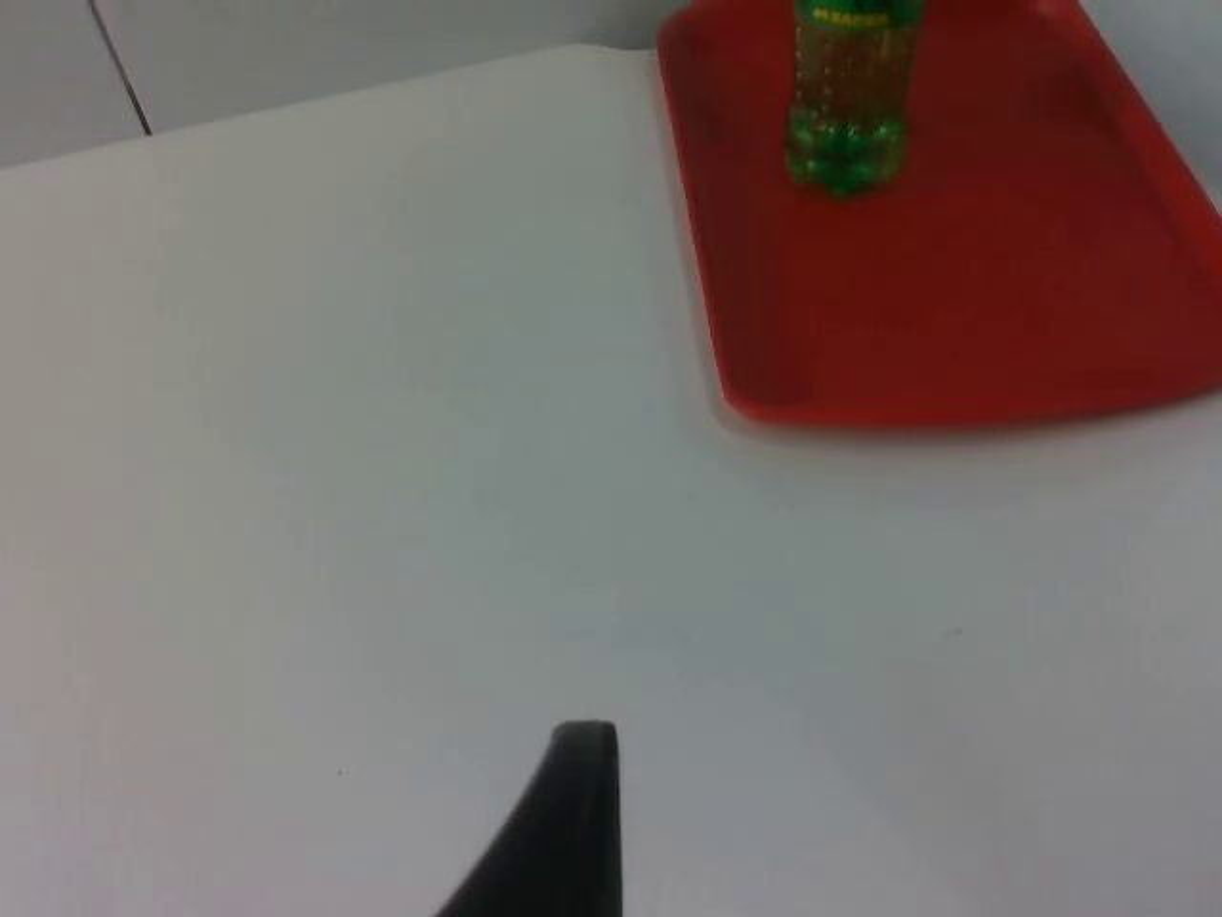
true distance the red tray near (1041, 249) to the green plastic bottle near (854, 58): 13.3 cm
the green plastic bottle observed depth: 56.4 cm
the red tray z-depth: 58.7 cm
